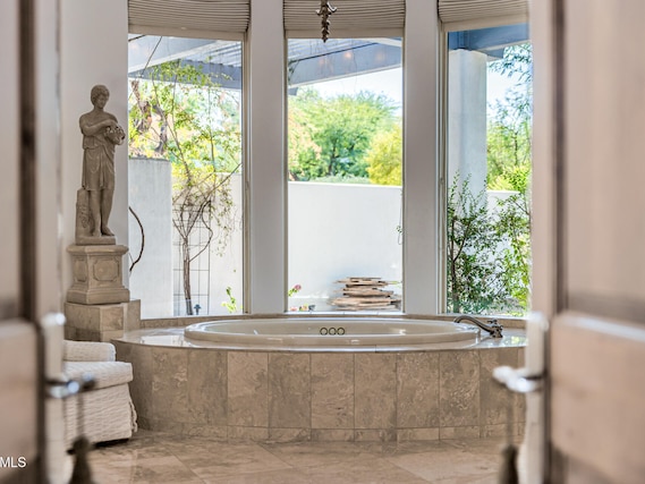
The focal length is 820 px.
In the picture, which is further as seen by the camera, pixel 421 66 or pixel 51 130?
pixel 421 66

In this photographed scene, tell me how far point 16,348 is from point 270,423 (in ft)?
11.4

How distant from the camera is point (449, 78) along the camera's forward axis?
649 cm

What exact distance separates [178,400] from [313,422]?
2.60 feet

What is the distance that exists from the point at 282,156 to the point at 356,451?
295cm

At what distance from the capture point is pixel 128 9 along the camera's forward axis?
20.3 ft

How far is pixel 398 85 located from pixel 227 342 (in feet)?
9.43

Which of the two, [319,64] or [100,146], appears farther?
[319,64]

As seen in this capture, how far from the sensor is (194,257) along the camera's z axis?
6.46m

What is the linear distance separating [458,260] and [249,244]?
1659 millimetres

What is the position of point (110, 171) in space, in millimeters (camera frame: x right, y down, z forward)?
(-1433, -475, 5499)

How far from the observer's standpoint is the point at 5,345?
1.02 metres

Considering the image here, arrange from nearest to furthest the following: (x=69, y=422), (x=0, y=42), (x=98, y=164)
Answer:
(x=0, y=42)
(x=69, y=422)
(x=98, y=164)

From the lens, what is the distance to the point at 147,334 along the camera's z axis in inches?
207

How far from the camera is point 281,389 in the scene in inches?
174

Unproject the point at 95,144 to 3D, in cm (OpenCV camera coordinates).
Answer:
(-152, -65, 544)

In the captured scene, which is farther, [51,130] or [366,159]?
[366,159]

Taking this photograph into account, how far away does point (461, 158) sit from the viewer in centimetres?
647

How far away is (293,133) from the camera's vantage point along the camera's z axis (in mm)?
6641

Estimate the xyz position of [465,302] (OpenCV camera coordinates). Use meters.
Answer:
(1.13, 0.47, 6.47)

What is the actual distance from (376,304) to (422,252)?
588mm

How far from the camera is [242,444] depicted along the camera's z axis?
4329 mm

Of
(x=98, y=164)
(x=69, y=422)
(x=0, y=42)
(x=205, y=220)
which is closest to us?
(x=0, y=42)
